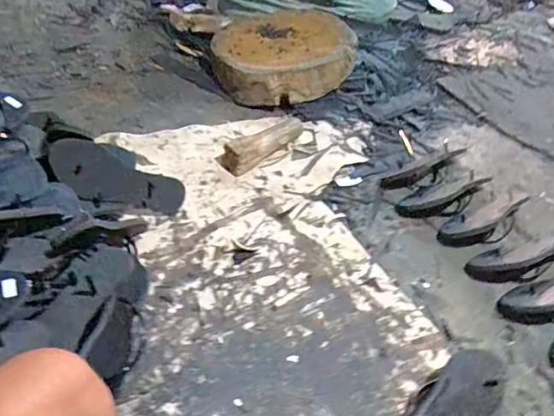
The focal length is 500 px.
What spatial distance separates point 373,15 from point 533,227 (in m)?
0.786

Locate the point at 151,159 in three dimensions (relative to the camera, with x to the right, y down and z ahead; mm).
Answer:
(-253, -97, 1015)

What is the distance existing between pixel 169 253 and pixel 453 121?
83.4 centimetres

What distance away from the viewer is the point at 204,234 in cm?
89.2

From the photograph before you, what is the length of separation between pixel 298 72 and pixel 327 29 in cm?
21.3

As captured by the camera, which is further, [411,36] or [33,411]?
[411,36]

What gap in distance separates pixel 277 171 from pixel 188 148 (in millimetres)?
193

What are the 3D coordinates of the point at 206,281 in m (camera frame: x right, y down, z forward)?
(-0.115, 0.120, 0.820)

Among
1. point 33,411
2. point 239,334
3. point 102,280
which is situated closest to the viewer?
point 33,411

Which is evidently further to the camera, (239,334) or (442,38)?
(442,38)

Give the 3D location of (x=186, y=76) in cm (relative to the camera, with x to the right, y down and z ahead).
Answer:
(-23.0, -33.4, 127.8)

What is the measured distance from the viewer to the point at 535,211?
1043 mm

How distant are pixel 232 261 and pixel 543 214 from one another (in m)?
0.661

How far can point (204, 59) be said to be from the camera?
1325 mm

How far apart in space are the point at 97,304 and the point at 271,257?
317 mm

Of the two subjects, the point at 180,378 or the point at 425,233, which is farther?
the point at 425,233

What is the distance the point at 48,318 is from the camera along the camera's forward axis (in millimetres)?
622

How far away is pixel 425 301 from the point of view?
2.804ft

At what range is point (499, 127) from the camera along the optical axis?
1305mm

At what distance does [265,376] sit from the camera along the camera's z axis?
0.715 meters

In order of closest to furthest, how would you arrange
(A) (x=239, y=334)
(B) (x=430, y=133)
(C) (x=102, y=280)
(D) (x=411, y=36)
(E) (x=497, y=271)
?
(C) (x=102, y=280), (A) (x=239, y=334), (E) (x=497, y=271), (B) (x=430, y=133), (D) (x=411, y=36)

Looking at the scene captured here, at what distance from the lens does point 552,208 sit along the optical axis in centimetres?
106.5

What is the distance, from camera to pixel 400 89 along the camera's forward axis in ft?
4.343
